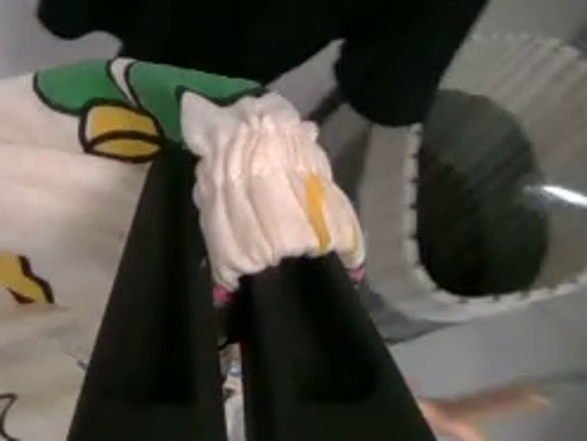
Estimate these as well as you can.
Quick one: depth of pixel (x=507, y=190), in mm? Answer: 1374 mm.
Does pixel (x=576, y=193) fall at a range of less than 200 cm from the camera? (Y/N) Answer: Y.
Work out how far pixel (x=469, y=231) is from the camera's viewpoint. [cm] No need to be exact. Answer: 143 cm.
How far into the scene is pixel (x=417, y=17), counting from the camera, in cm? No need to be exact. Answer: 64 cm.
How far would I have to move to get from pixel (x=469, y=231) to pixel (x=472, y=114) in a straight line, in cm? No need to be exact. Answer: 20 cm.
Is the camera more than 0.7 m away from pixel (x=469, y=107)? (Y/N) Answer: Y.
